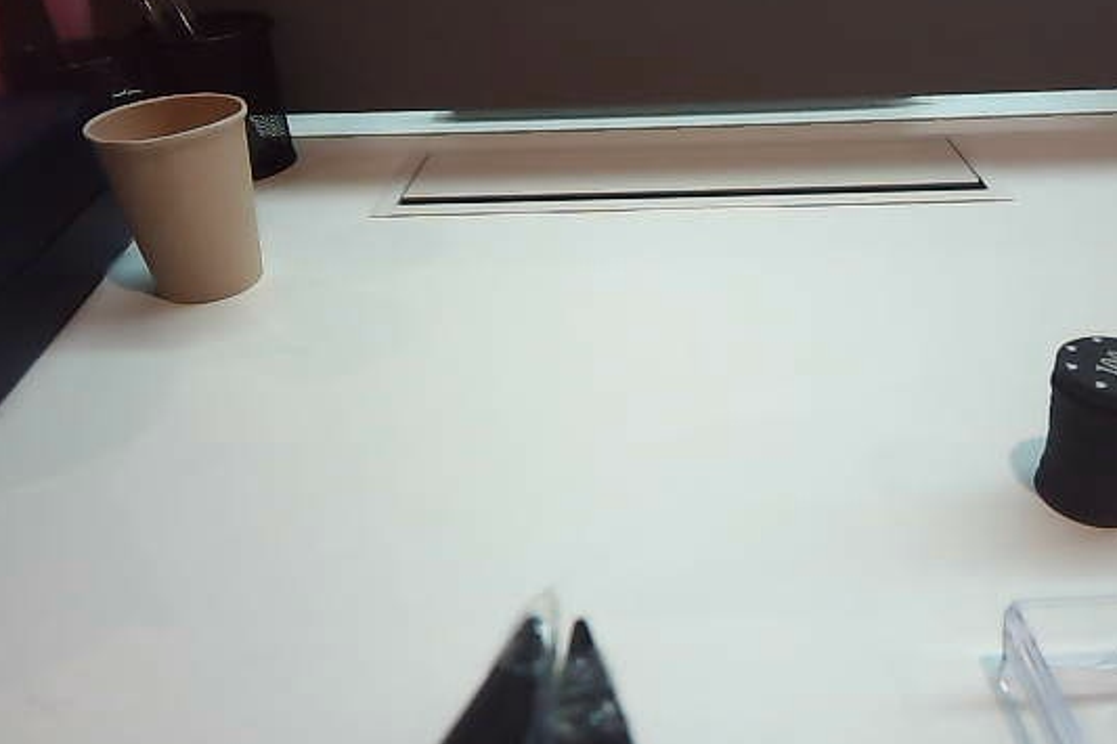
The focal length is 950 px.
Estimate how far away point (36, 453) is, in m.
0.384
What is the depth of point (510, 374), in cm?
42.6
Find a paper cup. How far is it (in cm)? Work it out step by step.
Pixel: (179, 191)
Edge pixels: (162, 98), (183, 302)
Size in pixels = √((183 - 162)² + (302 - 98)²) = 205 px
Actual size ≈ 10.9 cm
Depth = focal length × actual size / size in pixels = 950 × 10.9 / 205 = 50.5 cm
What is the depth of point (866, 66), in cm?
68.3
